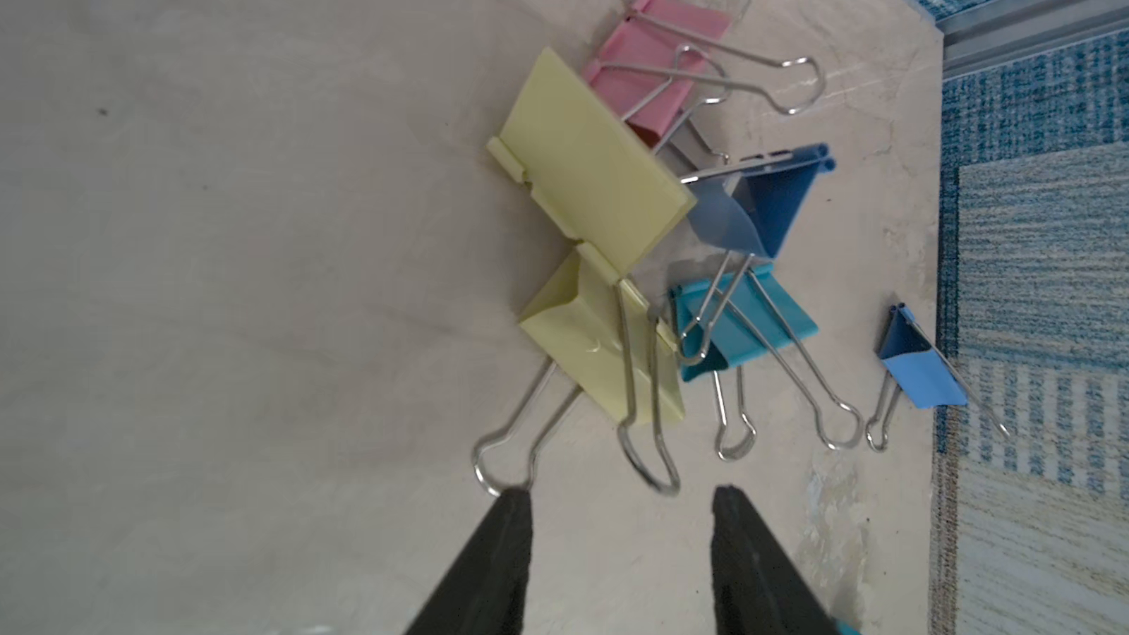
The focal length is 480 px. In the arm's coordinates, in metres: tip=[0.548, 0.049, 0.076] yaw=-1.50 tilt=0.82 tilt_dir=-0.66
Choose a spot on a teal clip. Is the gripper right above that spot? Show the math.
Teal clip: at (745, 319)
Spot straight below the gripper: (514, 450)
Gap right in the image: about 0.076 m
Gap up in the image: about 0.036 m
Image right, in the arm's axes = (cos(yaw), sin(yaw)) = (cos(-1.50), sin(-1.50)) = (0.071, -0.997)
Image up, in the arm's axes = (-sin(yaw), cos(yaw)) = (0.997, 0.071)
Move = gap right * image right + gap up * image up = 0.076 * (0.071, -0.997) + 0.036 * (0.997, 0.071) = (0.041, -0.073) m
New position = tip + move = (0.548, 0.049) + (0.041, -0.073) = (0.589, -0.024) m
Length of the move = sqrt(0.041^2 + (-0.073)^2) = 0.084 m
Lined up (within 0.02 m)? 0.084 >= 0.02, so no
